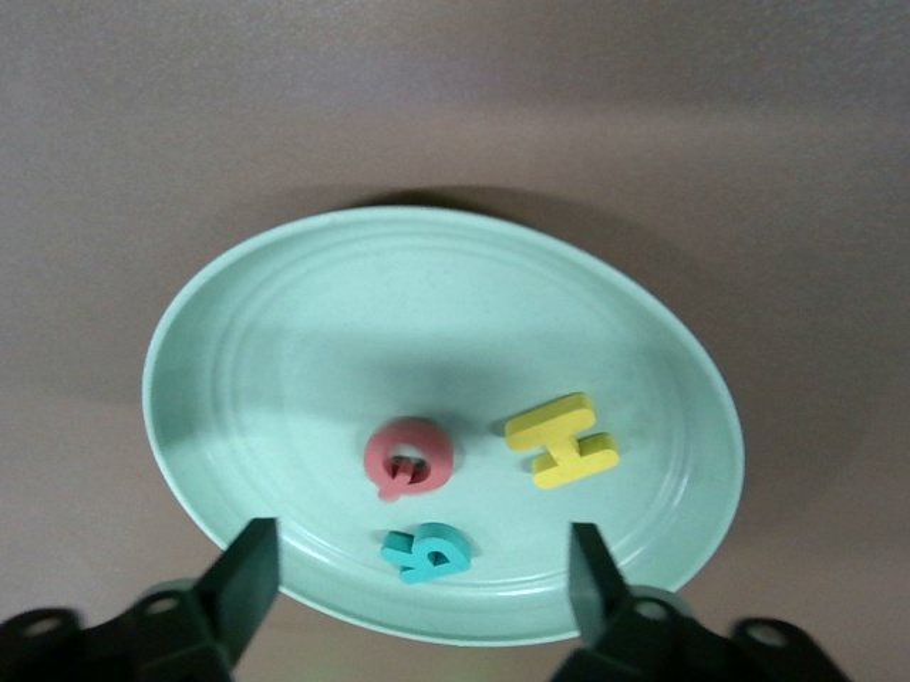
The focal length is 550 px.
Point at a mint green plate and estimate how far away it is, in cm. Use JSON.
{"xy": [256, 355], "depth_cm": 19.4}
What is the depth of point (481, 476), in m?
0.215
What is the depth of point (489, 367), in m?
0.185
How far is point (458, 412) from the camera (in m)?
0.198
